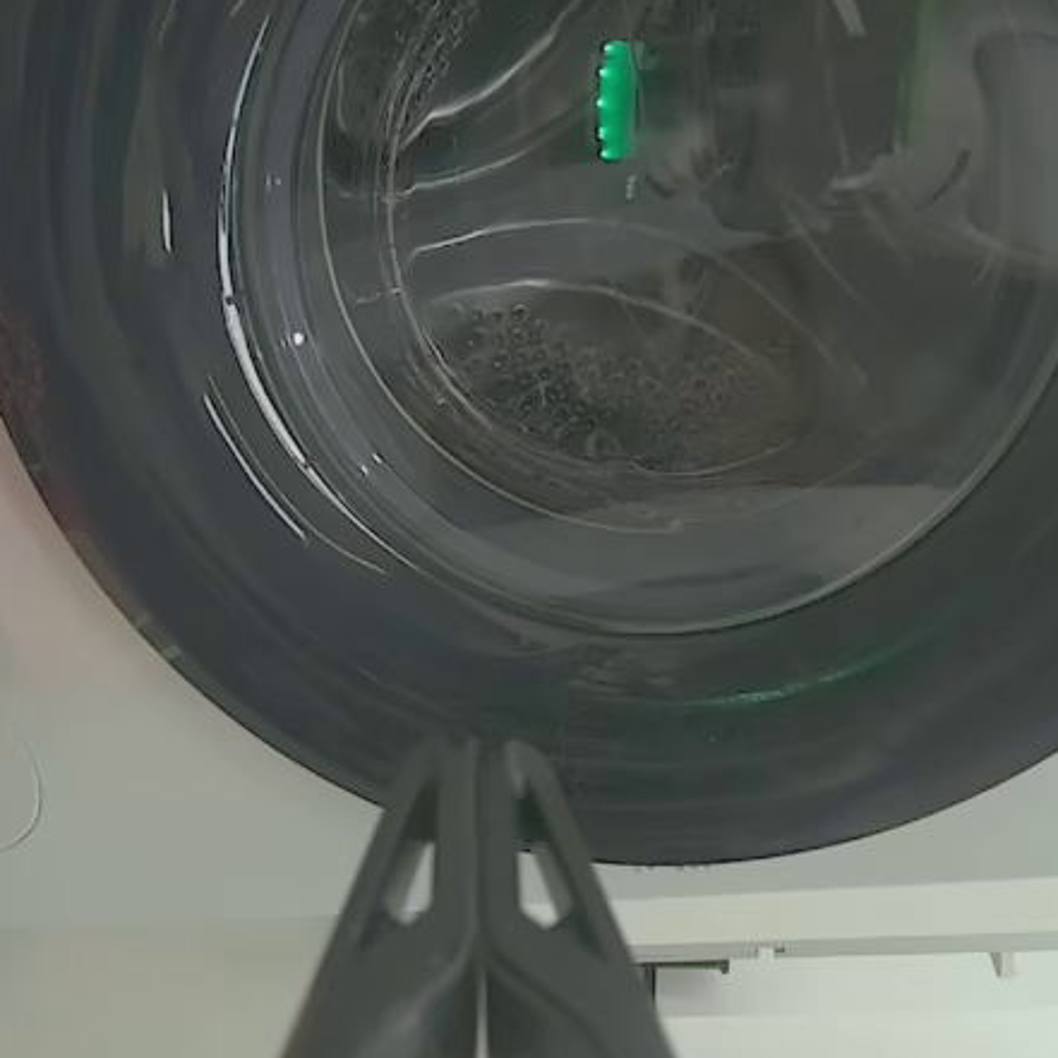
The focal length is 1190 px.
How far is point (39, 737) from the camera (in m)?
0.529
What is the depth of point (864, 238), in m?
0.415
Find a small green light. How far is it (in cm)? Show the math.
Position in the image: (620, 101)
Edge pixels: (616, 39), (616, 161)
Size in the image = 161 - 39 = 122 px
Physical size ≈ 4.2 cm
Depth = focal length · physical size / size in the image = 1190 · 4.2 / 122 = 41.0 cm
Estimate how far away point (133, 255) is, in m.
0.402
